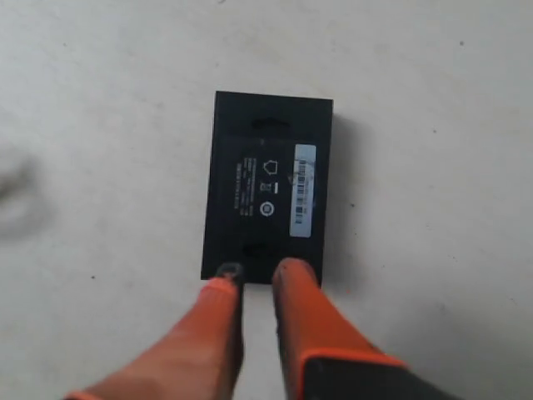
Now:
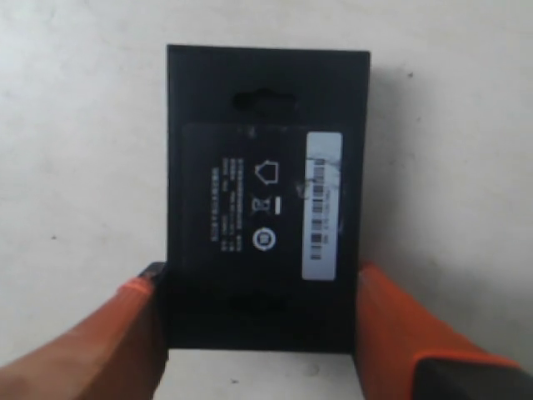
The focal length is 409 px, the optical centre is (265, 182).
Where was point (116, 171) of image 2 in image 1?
[152, 234]
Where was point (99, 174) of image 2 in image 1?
[139, 235]
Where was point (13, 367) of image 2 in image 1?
on the gripper
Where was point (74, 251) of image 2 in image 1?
[106, 288]
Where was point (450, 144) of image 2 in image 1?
[377, 252]
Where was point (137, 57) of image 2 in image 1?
[185, 162]
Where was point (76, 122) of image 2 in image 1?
[132, 197]
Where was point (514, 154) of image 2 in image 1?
[416, 266]
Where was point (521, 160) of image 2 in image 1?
[420, 270]
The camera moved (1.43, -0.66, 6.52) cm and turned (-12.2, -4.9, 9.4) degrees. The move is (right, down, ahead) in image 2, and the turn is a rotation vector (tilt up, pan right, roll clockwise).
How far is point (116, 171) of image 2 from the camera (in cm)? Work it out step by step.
Match in image 1: (152, 234)
Lens distortion: small
Without the rotation = (152, 234) rotated by (12.2, 4.9, -9.4) degrees = (192, 161)
Shift in x = 192 − 116 = 76 px
Pixels from centre = 192 − 265 = -73 px
Depth = (focal length × move right − pixels from centre × move ahead) / shift = (409 × 1.43 − (-73) × 6.52) / 76 = (584.87 − (-475.96)) / 76 = 1060.83 / 76 = 14.0 cm
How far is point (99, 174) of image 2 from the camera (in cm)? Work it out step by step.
Match in image 1: (139, 235)
Lens distortion: small
Without the rotation = (139, 235) rotated by (12.2, 4.9, -9.4) degrees = (180, 164)
Shift in x = 180 − 99 = 81 px
Pixels from centre = 180 − 265 = -85 px
Depth = (focal length × move right − pixels from centre × move ahead) / shift = (409 × 1.43 − (-85) × 6.52) / 81 = (584.87 − (-554.2)) / 81 = 1139.07 / 81 = 14.1 cm
